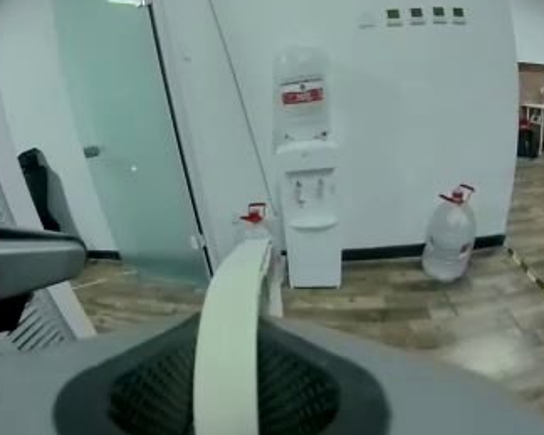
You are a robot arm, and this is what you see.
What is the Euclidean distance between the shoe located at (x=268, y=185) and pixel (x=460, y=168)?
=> I don't see any shoe in this image.
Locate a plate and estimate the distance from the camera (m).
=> This photo doesn't show any plate.
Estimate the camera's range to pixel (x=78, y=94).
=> around 1.24 meters
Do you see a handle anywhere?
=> yes
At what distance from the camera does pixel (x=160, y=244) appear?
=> around 1.56 meters
